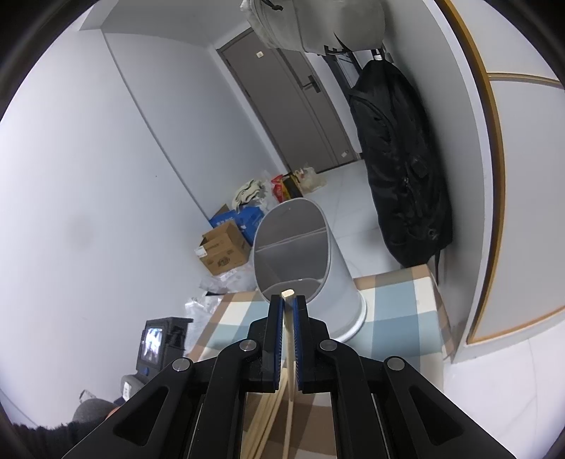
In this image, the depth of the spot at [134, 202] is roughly 38 inches.
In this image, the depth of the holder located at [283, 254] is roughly 11 inches.
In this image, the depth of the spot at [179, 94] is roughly 52 inches.
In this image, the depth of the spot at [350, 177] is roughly 76 inches.
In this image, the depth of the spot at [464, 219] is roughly 11 inches.
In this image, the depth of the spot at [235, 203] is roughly 62 inches.
